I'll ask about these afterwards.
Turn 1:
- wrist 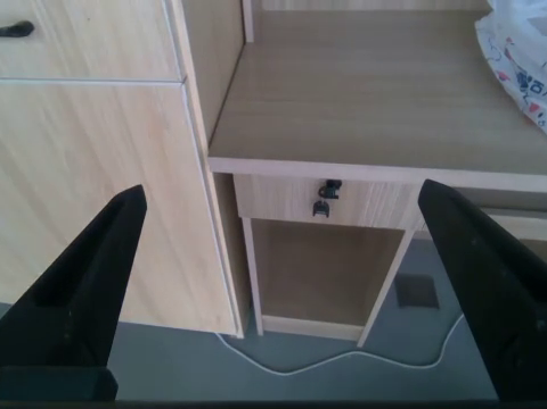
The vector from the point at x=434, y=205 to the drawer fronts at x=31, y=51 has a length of 17.1 inches.
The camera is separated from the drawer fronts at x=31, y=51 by 15.1 inches.
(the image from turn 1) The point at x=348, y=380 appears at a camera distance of 36.7 inches.
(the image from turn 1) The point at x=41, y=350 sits 2.7 inches from the camera.
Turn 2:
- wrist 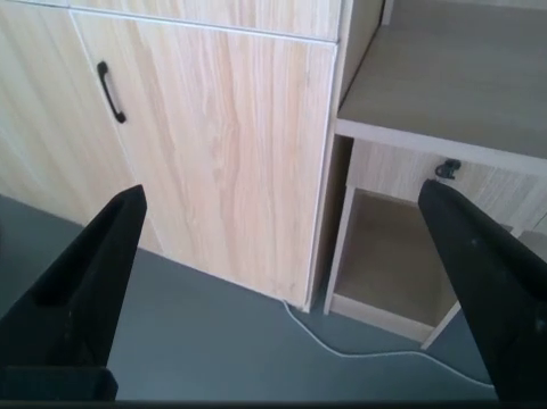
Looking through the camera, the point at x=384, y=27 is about 27.4 inches away.
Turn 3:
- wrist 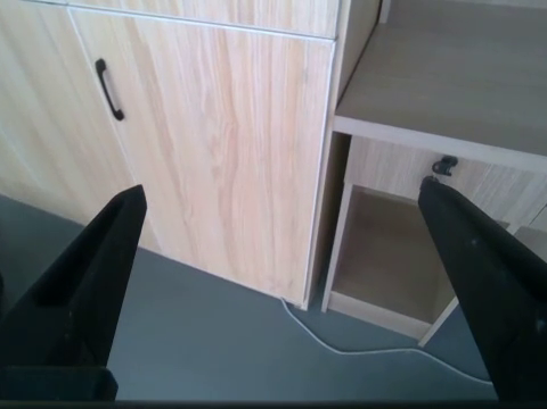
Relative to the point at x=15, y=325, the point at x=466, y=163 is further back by 18.1 inches.
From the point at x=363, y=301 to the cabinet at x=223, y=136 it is 22.1 inches.
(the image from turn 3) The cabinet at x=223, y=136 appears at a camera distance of 24.8 inches.
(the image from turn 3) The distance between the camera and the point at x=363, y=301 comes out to 37.0 inches.
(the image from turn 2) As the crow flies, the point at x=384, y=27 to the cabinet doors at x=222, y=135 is 14.1 inches.
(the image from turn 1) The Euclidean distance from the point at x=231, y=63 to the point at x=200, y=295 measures 18.1 inches.
